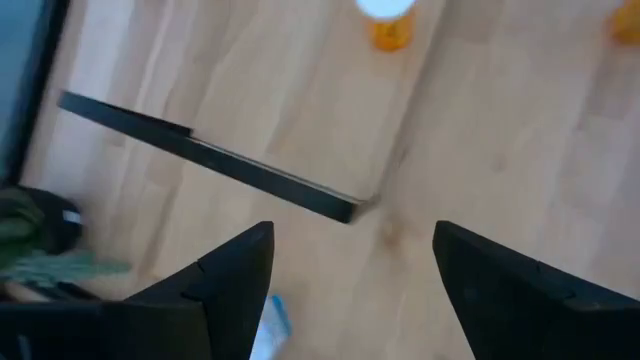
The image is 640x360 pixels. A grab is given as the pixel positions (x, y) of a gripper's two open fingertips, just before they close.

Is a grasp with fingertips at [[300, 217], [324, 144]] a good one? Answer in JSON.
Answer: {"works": false, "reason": "off_balance"}

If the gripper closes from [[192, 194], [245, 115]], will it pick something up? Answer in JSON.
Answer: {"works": true}

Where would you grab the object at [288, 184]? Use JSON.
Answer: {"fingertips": [[206, 179], [223, 128]]}

